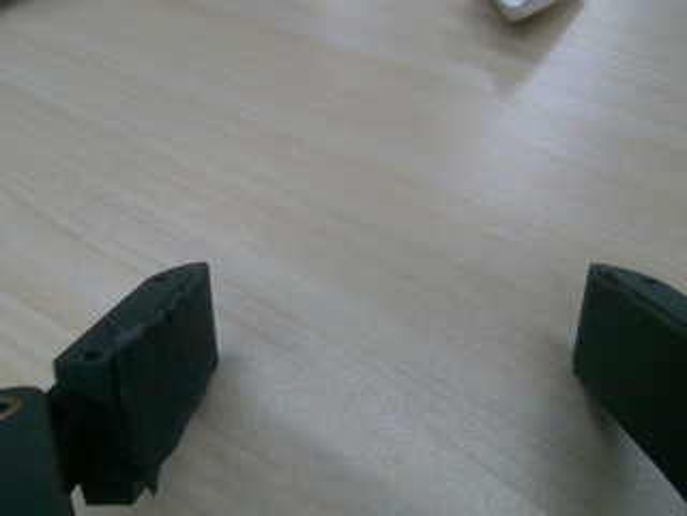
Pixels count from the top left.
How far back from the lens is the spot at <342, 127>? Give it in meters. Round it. 0.15m.
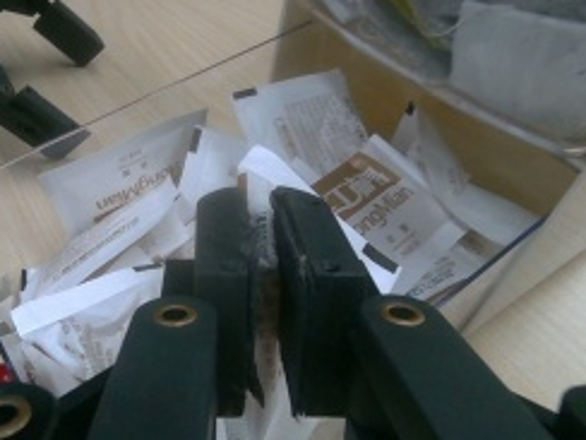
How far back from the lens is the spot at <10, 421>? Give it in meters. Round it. 0.05m.
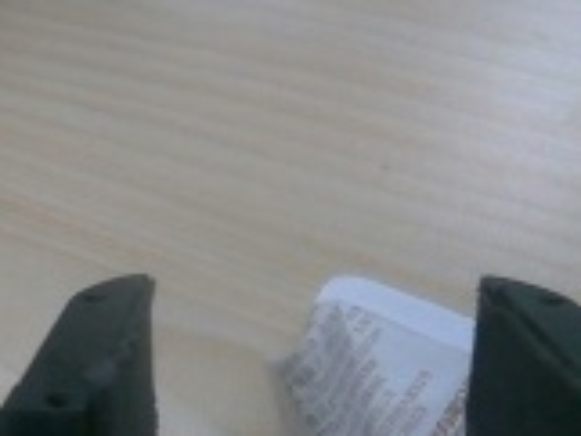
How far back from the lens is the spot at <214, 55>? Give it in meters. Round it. 0.22m.
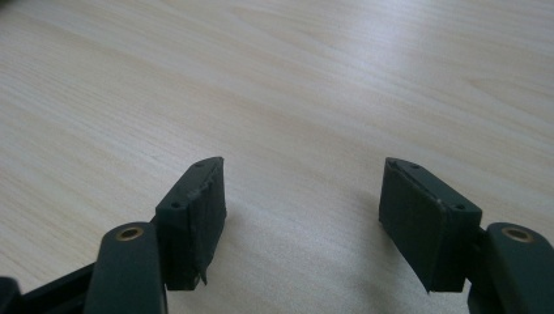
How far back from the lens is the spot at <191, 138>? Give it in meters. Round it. 0.13m.
